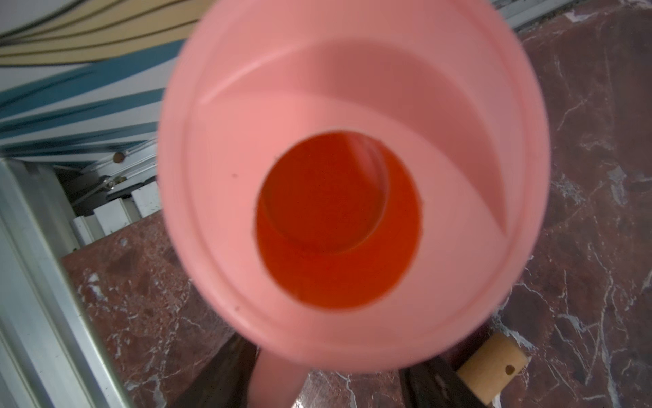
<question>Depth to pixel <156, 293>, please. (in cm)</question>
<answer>16.2 cm</answer>
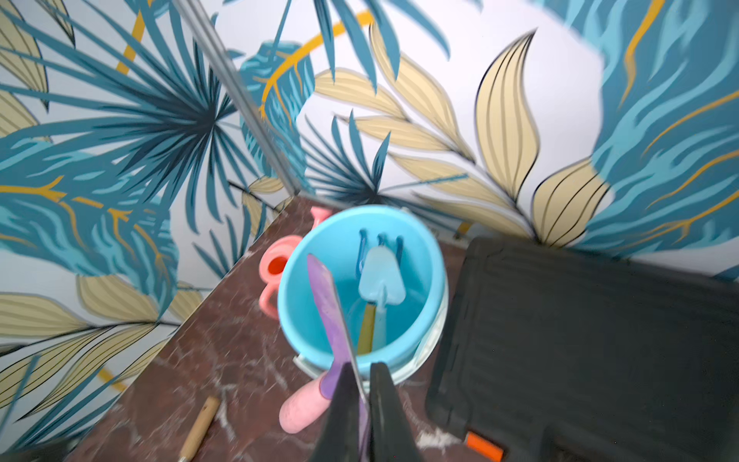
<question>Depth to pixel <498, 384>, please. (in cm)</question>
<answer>28.5 cm</answer>
